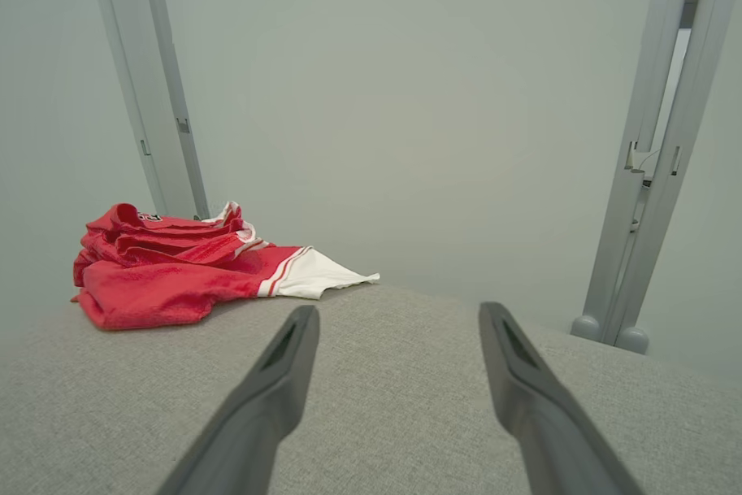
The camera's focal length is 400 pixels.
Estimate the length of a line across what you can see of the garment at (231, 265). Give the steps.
Physical size ≈ 32.8 cm
Endpoints: (73, 267), (339, 265)
Size in the image = √((339 − 73)² + (267 − 265)²) = 266 px
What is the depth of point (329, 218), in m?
0.855
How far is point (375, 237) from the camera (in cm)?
80.5
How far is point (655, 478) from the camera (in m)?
0.217
